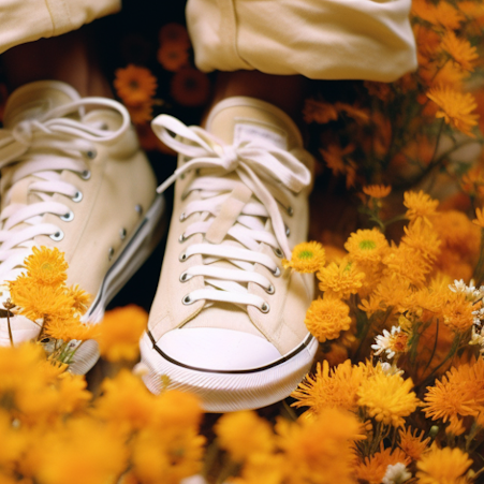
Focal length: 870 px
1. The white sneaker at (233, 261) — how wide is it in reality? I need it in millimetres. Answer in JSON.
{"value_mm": 92}
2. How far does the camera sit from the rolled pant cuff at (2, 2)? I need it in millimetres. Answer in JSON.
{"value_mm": 522}
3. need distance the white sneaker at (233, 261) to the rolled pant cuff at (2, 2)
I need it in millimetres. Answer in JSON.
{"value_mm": 208}
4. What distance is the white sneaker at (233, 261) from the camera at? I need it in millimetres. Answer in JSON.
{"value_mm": 533}
